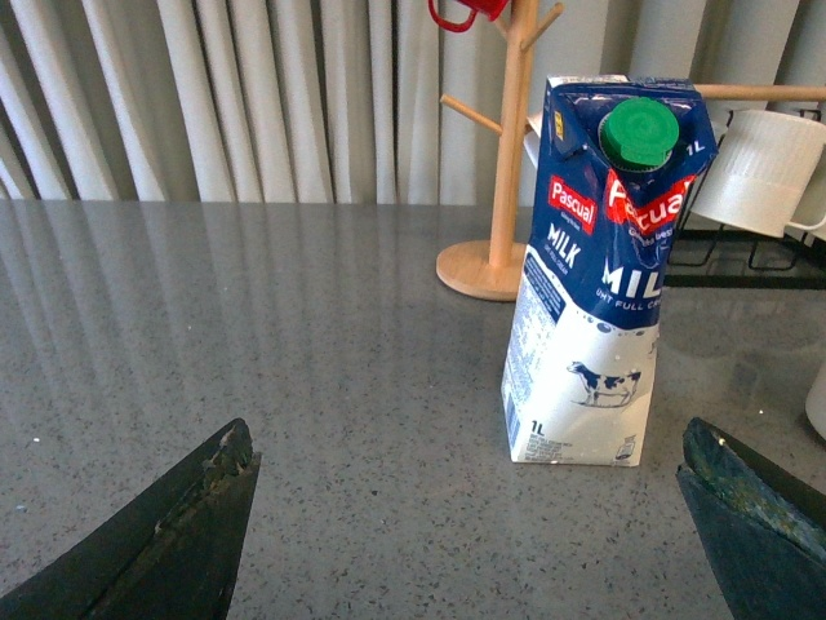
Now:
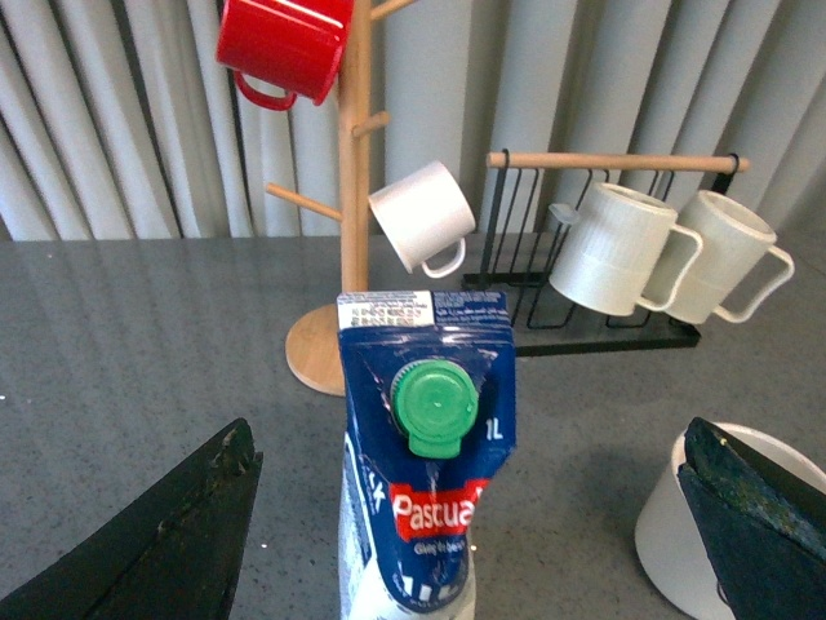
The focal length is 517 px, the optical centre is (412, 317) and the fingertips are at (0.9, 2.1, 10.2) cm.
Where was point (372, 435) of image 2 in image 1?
[589, 148]
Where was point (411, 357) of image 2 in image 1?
[618, 99]
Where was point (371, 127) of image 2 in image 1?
[537, 37]
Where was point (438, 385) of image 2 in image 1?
[644, 113]
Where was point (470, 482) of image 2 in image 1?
[676, 184]
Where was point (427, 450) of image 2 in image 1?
[638, 159]
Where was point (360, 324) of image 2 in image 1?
[572, 82]
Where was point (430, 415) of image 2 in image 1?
[639, 133]
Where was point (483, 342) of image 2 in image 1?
[677, 100]
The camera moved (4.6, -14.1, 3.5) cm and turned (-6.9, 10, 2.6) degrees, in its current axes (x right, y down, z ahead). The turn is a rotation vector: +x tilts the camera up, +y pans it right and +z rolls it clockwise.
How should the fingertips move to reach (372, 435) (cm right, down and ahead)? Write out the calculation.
Same point in image 1: (589, 148)
Lens distortion: small
Without the rotation = (589, 148) rotated by (6.9, -10, -2.6) degrees = (490, 79)
Shift in y = 79 - 435 = -356 px
Pixels from centre = 79 - 317 = -238 px
Depth = (focal length * move down - pixels from centre * move ahead) / shift = (517 * (-14.1) - (-238) * 3.5) / (-356) = (-7289.7 - (-833)) / (-356) = -6456.7 / (-356) = 18.1 cm
Right of the camera = (x - centre x) * depth / focal length = (372 - 412) * 18.1 / 517 = -1.4 cm
Down from the camera = (y - centre y) * depth / focal length = (435 - 317) * 18.1 / 517 = 4.1 cm
From the fingertips = (right, down, depth) - fingertips = (-1.4, 4.1, 18.1) - (0.9, 2.1, 10.2) = (-2.3, 2.0, 7.9) cm
Is that point where the fingertips would close? no
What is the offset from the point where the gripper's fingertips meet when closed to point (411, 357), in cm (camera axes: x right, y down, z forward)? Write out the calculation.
Same point in image 1: (618, 99)
Lens distortion: small
Without the rotation = (618, 99) rotated by (6.9, -10, -2.6) degrees = (517, 28)
Shift in y = 28 - 357 = -329 px
Pixels from centre = 28 - 317 = -289 px
Depth = (focal length * move down - pixels from centre * move ahead) / shift = (517 * (-14.1) - (-289) * 3.5) / (-329) = (-7289.7 - (-1011.5)) / (-329) = -6278.2 / (-329) = 19.1 cm
Right of the camera = (x - centre x) * depth / focal length = (411 - 412) * 19.1 / 517 = 0.0 cm
Down from the camera = (y - centre y) * depth / focal length = (357 - 317) * 19.1 / 517 = 1.5 cm
From the fingertips = (right, down, depth) - fingertips = (0.0, 1.5, 19.1) - (0.9, 2.1, 10.2) = (-0.9, -0.6, 8.9) cm
Is that point where the fingertips would close? no
